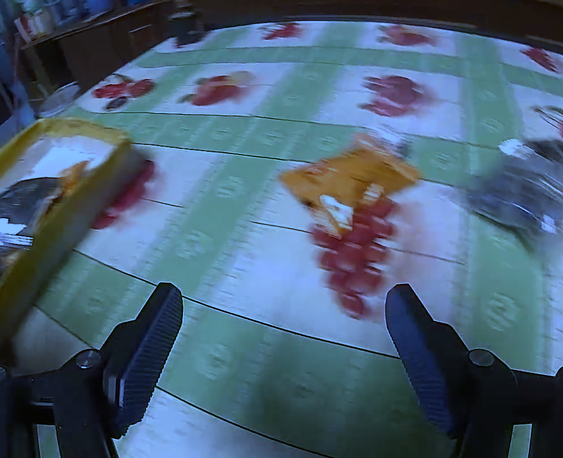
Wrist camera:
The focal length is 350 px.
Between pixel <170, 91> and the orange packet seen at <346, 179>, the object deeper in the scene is pixel <170, 91>.
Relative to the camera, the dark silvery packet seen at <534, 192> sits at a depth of 0.167 m.
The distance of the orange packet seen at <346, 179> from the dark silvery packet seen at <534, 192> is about 0.121 m.
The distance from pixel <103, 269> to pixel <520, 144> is 0.333 m.
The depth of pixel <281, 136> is 0.304 m.
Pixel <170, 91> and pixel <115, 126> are 0.086 m apart.
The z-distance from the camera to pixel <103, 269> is 0.233 m.
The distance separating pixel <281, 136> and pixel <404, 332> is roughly 0.240 m.
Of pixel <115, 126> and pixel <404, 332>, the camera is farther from pixel <115, 126>.
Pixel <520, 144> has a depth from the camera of 0.224 m.
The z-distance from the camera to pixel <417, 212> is 0.223 m.
